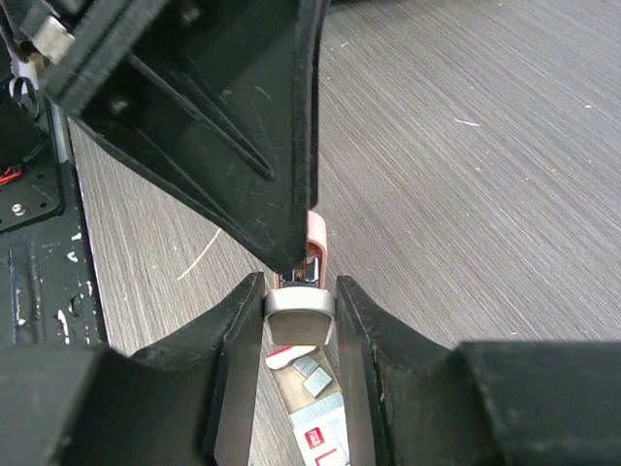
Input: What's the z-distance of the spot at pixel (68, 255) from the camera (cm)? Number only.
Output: 32.9
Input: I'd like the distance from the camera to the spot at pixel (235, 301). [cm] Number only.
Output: 11.2
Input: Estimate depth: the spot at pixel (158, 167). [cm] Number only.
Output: 11.0
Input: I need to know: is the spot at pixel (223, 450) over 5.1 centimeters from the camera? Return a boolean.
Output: True
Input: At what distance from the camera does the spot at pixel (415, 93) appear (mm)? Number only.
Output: 407
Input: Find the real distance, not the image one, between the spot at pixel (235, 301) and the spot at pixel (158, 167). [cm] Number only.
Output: 4.5
